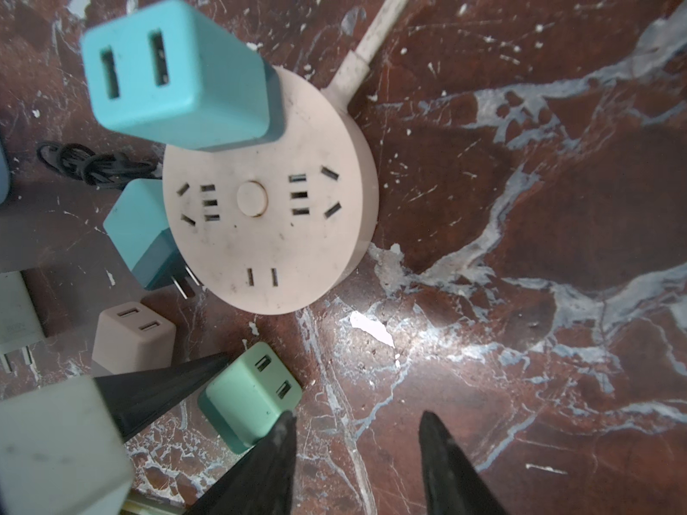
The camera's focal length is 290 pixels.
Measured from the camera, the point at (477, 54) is 4.6 inches away.
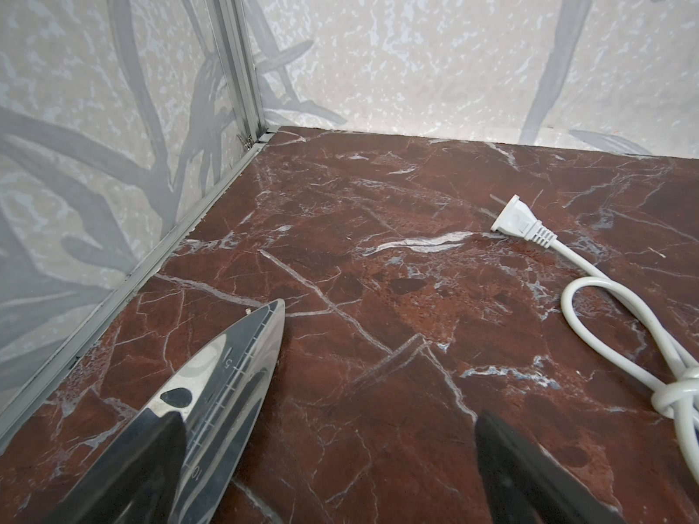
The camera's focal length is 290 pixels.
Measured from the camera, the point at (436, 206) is 11.5 inches away.
